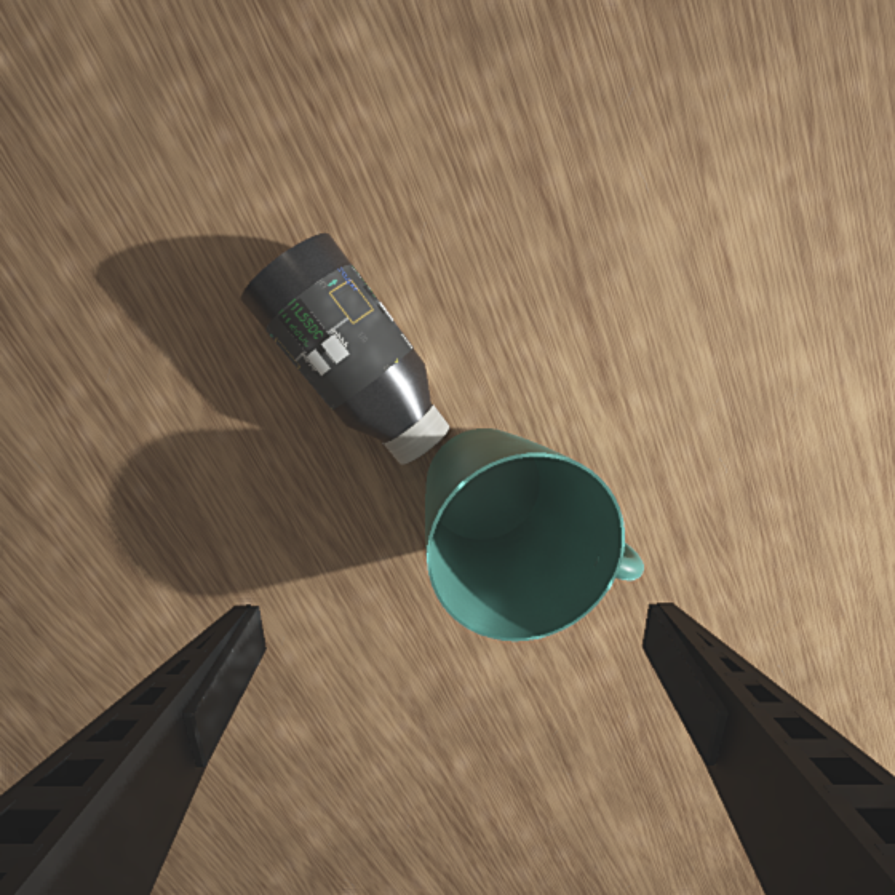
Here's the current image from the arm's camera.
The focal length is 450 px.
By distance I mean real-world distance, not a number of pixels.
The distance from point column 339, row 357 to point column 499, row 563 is 5.1 in.
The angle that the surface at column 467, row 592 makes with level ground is 86 deg.
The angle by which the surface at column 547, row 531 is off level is 84 deg.
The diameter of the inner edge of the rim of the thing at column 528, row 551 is 2.9 in.
